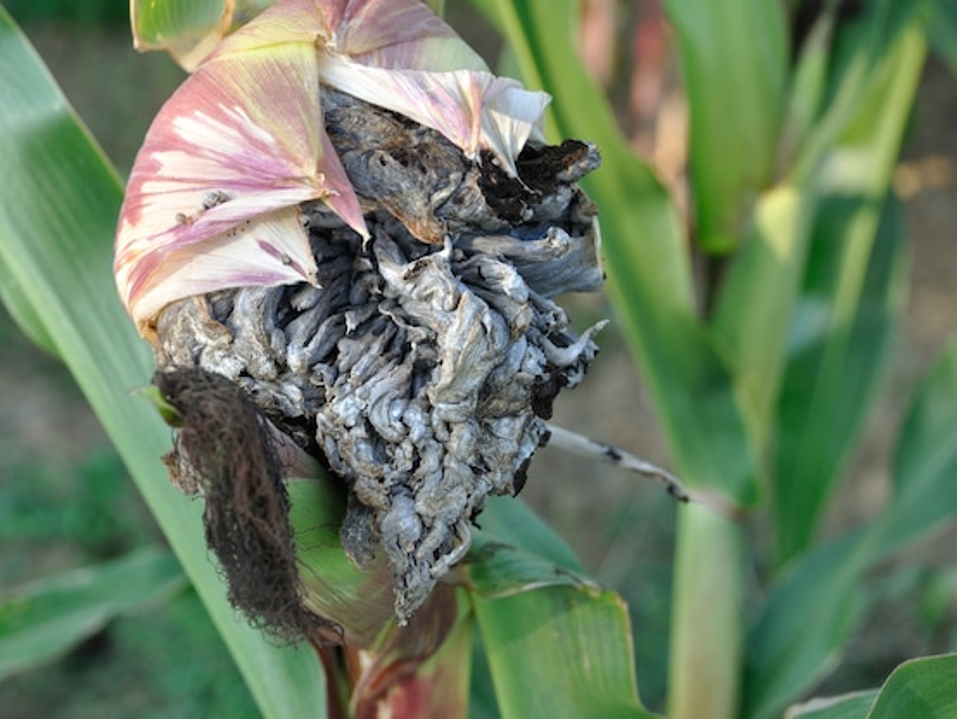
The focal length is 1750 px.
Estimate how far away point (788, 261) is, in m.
0.70
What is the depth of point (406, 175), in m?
0.43
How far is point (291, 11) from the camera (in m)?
0.43
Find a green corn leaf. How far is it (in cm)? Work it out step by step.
Pixel: (845, 301)
Edges: (783, 560), (912, 16)
Size in pixels = √((912 - 783)² + (560 - 16)²) = 559 px
Actual size ≈ 27.0 cm
Depth = focal length · actual size / size in pixels = 1750 · 27.0 / 559 = 84.5 cm
